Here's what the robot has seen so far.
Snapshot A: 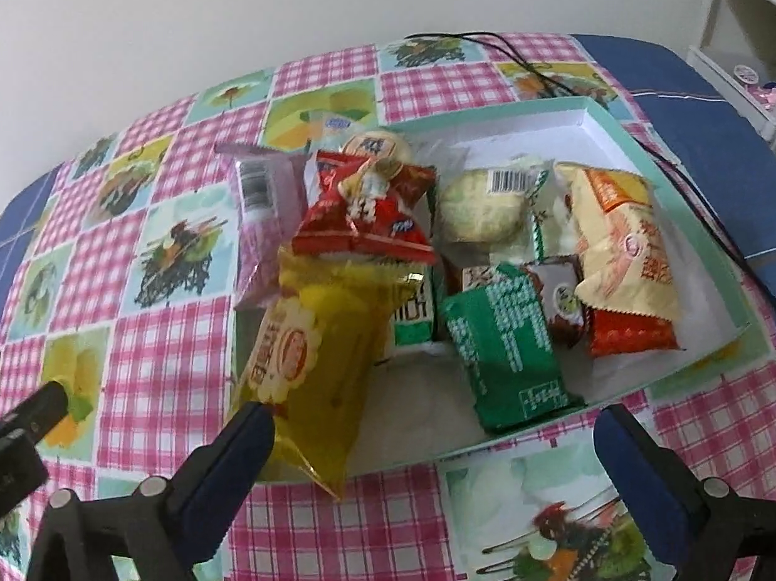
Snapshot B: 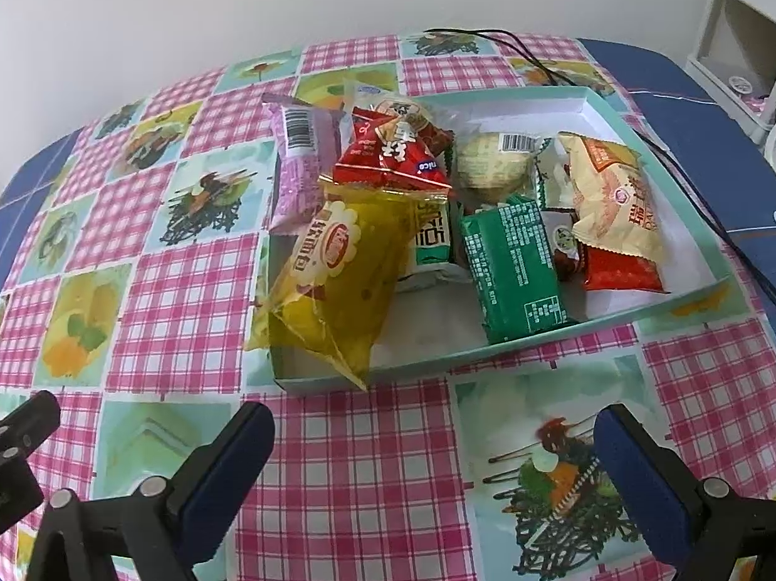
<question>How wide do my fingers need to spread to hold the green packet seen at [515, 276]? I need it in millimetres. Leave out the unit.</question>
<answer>43</answer>
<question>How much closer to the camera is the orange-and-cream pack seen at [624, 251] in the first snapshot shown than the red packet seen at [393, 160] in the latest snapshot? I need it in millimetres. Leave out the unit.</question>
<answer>35</answer>
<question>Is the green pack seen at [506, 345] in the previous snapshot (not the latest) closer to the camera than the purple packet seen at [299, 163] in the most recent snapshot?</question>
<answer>Yes</answer>
